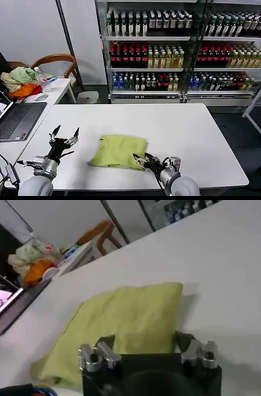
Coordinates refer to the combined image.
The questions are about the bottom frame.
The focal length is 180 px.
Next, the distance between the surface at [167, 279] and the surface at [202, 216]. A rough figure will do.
I get 249 mm.

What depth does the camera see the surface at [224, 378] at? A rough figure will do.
Maybe 160 mm.

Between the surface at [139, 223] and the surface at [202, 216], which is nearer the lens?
The surface at [202, 216] is closest.

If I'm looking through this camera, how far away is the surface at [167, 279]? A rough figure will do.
That's 338 mm.

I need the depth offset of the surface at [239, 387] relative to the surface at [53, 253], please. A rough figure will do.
-913 mm, approximately.

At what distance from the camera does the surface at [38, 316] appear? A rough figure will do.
631 mm, roughly.

